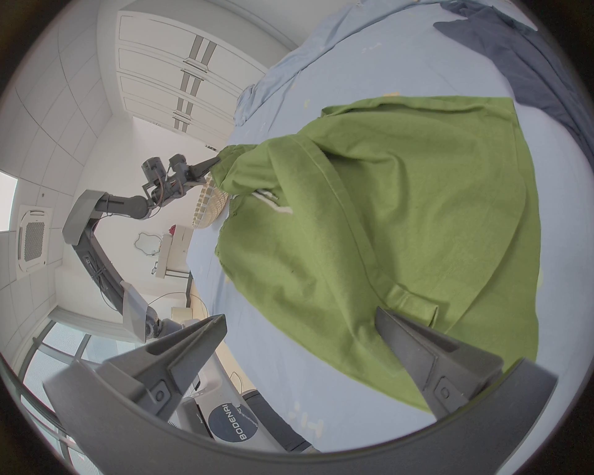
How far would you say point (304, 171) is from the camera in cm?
12.9

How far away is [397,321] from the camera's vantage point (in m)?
0.07

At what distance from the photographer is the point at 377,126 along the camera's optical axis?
4.55 inches

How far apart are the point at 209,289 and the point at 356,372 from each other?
450mm

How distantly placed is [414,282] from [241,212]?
0.33 metres

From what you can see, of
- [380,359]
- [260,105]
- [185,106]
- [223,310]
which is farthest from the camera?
[185,106]

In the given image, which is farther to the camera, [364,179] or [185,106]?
[185,106]

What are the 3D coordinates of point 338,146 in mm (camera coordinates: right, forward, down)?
(42, 141, -89)

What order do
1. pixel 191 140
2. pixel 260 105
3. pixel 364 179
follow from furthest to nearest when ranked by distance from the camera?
pixel 191 140 → pixel 260 105 → pixel 364 179

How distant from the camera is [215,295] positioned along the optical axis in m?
0.37

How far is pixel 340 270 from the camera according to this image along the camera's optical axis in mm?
106

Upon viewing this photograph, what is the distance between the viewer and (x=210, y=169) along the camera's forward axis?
1.122 feet

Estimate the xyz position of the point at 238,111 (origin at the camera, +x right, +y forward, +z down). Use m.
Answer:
(-0.387, 0.872, -0.849)

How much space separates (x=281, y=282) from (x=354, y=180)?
13.7 centimetres

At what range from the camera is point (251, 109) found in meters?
0.72

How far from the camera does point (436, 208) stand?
0.09m

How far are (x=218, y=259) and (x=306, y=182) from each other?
1.293ft

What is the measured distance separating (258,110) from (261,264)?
802mm

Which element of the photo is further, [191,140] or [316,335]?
[191,140]

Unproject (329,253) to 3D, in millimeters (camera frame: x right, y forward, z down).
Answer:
(23, 111, 11)

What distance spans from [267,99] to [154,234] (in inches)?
128.42

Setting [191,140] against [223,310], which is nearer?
[223,310]

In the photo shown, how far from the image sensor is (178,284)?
2763 mm
